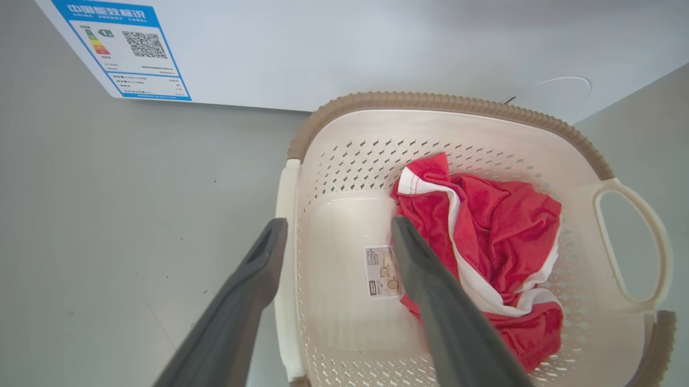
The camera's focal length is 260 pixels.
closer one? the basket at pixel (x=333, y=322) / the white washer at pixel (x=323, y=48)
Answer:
the white washer
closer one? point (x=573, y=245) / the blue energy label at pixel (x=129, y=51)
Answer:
the blue energy label at pixel (x=129, y=51)
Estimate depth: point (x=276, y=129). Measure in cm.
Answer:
31.3 centimeters
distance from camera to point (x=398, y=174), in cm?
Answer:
28.5 centimeters
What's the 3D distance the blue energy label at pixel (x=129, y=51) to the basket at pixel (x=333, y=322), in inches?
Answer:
11.6 inches
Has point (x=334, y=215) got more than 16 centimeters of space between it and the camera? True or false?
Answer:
true
